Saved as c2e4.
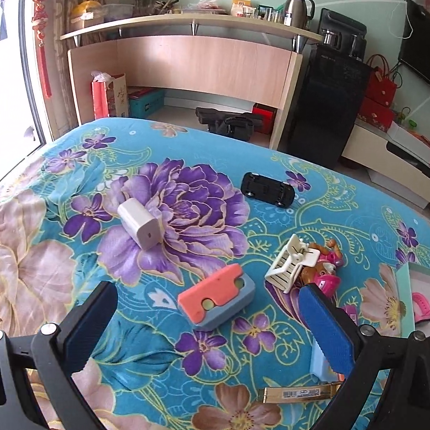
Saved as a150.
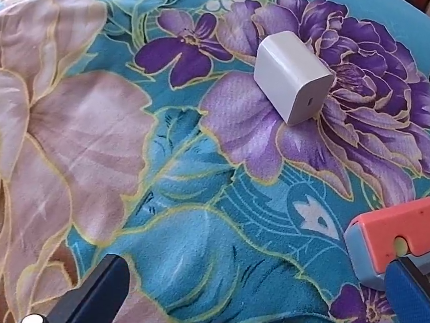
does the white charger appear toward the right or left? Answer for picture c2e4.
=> left
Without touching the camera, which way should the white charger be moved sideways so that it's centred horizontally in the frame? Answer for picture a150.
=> left
